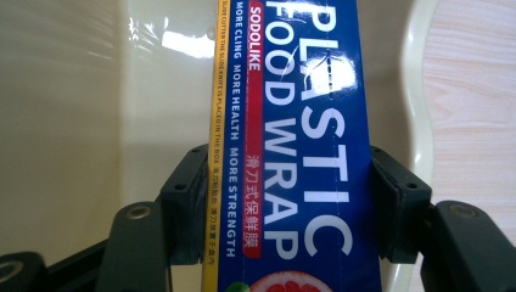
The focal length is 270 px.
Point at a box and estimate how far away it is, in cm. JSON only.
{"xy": [291, 228], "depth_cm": 8.0}
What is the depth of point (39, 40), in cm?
12.1
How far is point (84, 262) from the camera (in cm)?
6.3
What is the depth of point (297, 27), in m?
0.10
